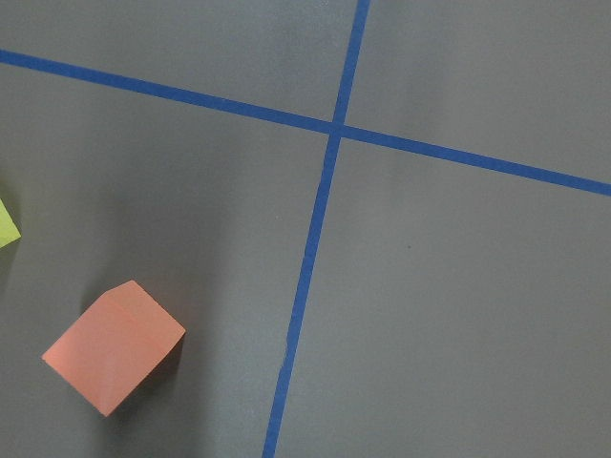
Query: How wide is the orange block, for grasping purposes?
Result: Just about 5.6 cm.
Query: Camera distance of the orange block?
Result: The orange block sits about 27.3 cm away.
